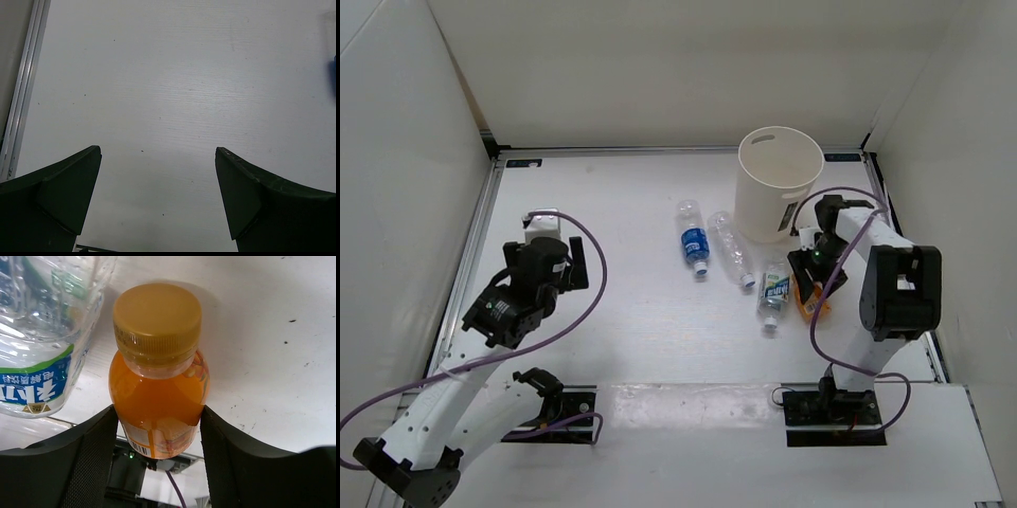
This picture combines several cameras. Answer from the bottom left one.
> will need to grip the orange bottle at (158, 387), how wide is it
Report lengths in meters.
0.059 metres
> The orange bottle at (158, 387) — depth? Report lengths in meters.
0.106 metres
